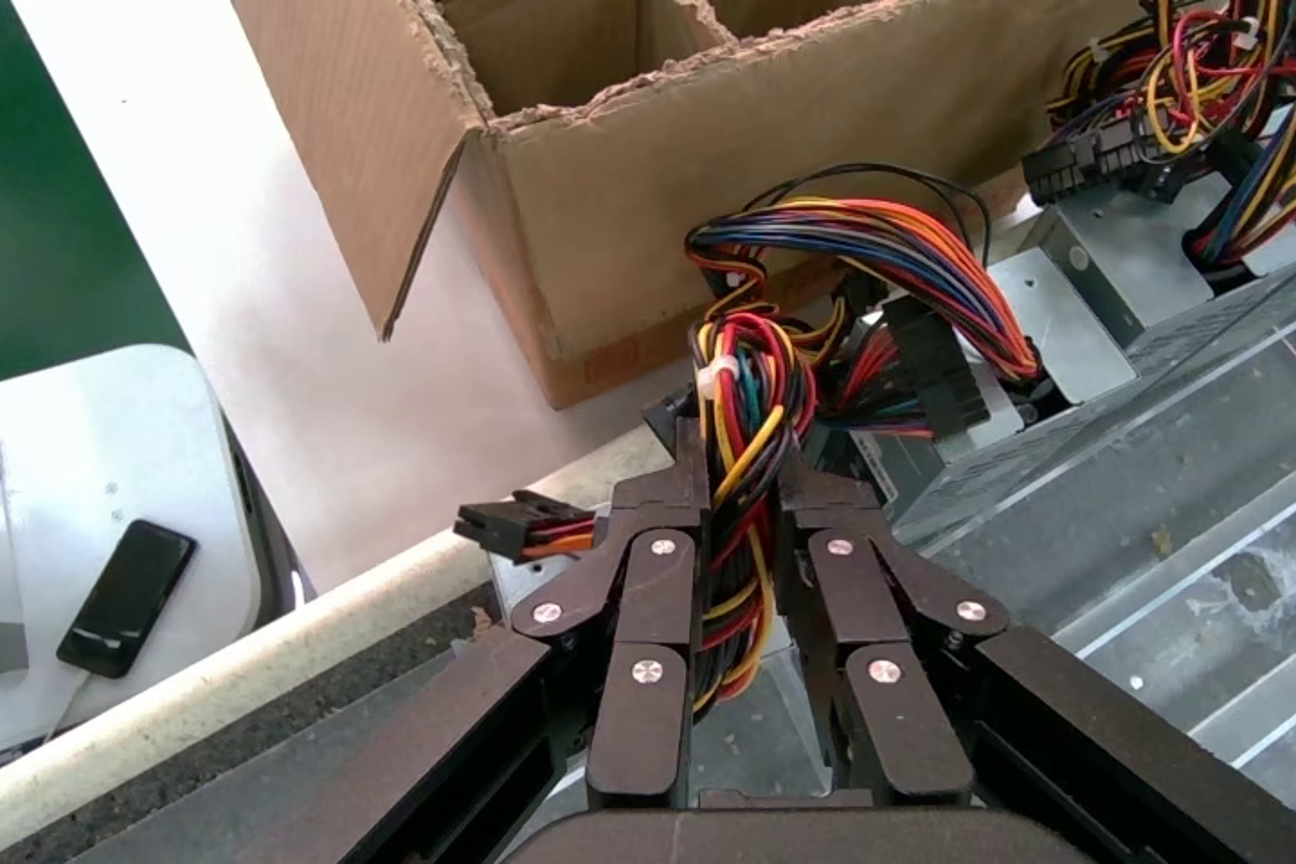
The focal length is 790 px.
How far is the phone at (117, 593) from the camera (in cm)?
92.0
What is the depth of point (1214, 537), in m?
0.439
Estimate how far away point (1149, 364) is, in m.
0.342
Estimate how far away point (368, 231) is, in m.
0.333
